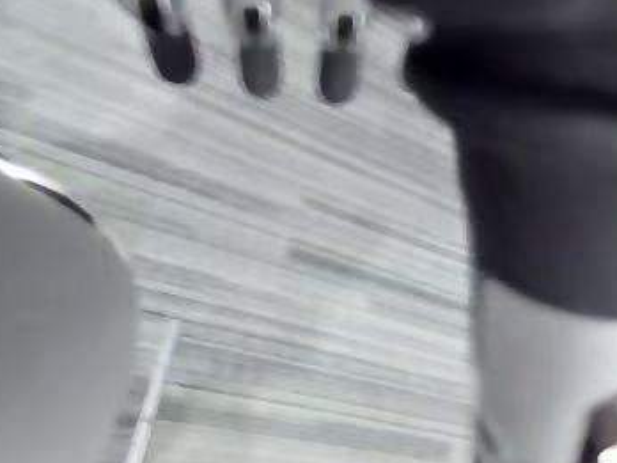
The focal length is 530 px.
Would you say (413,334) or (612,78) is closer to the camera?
(612,78)

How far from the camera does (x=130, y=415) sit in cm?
54.8

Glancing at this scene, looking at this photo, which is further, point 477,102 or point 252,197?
point 252,197

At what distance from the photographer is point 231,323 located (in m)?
0.595

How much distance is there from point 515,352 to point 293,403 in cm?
55.1

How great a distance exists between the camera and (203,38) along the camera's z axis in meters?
0.590

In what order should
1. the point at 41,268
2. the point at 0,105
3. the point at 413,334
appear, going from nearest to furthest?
1. the point at 41,268
2. the point at 0,105
3. the point at 413,334

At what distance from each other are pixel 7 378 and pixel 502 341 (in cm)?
12.2

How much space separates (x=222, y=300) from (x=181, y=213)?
105 millimetres

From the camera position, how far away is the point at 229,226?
23.55 inches

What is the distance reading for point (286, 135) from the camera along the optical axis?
63.0 cm

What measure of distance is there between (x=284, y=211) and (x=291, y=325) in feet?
0.433

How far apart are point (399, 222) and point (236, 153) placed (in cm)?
23.2

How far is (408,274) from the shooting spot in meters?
0.696

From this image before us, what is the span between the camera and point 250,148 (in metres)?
0.612

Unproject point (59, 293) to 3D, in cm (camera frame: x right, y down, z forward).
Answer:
(-7.3, 1.8, 16.0)

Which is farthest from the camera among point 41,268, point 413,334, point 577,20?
point 413,334

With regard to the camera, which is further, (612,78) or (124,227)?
(124,227)

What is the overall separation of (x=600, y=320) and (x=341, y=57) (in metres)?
0.092

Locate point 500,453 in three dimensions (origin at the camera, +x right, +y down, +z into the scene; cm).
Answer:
(4.3, 5.0, 12.3)

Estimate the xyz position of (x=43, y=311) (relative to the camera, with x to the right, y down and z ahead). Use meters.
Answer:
(-0.075, 0.022, 0.153)

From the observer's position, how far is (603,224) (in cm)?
6.9

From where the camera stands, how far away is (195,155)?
1.920 ft
